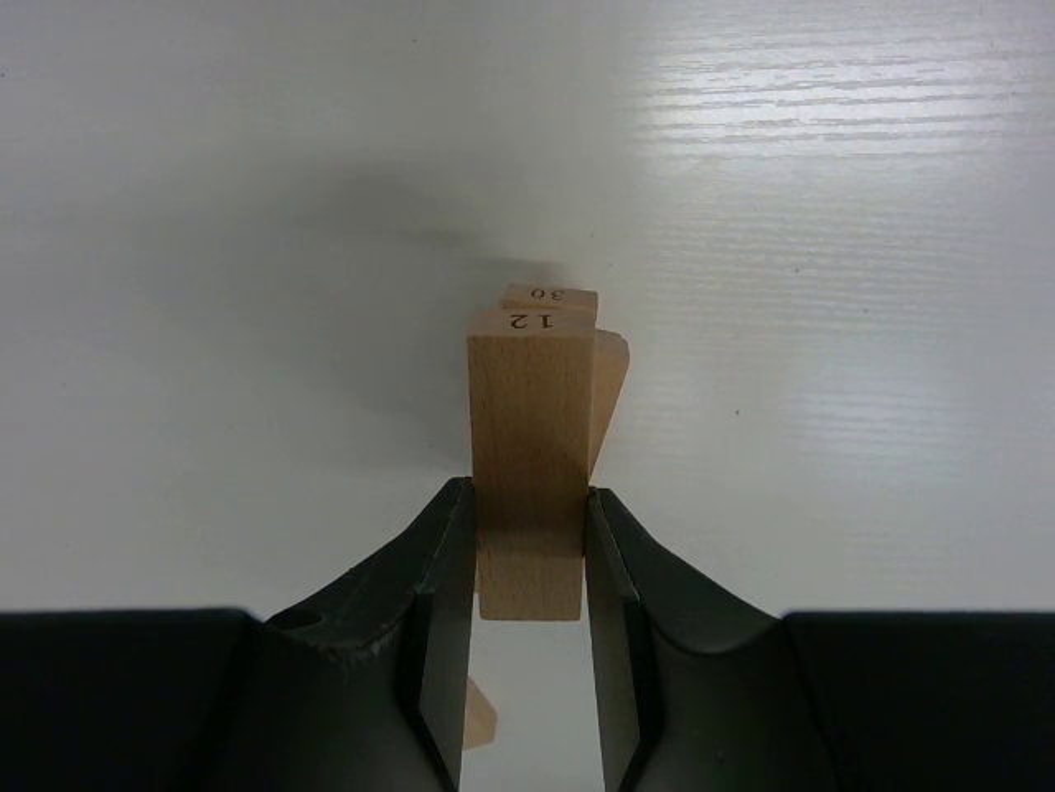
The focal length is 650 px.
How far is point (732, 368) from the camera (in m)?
0.216
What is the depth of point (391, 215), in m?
0.202
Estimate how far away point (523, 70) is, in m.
0.182
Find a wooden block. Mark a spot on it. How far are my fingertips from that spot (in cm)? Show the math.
Where the fingertips would meet: at (527, 498), depth ≈ 14.9 cm
Wooden block: at (529, 355), depth ≈ 12.6 cm
Ahead = object depth − fingertip depth = 12.6 − 14.9 = -2.3 cm
Right of the fingertips ≈ 0.1 cm
Down from the fingertips ≈ -3.1 cm
Straight-line distance = √(ahead² + right² + down²) = √((-2.3)² + 0.1² + (-3.1)²) = 3.9 cm
